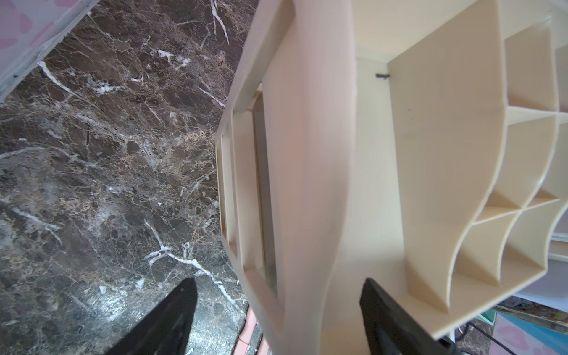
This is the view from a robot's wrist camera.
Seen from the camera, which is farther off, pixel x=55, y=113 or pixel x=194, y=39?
pixel x=194, y=39
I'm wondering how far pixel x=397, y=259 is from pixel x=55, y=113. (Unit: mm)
about 389 mm
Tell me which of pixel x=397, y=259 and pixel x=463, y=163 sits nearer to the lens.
pixel x=463, y=163
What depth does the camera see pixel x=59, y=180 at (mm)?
about 242 mm
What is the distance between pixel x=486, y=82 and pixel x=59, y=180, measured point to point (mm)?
about 395 mm
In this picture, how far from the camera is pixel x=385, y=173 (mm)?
about 125 mm
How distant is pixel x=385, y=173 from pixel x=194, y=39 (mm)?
about 333 mm
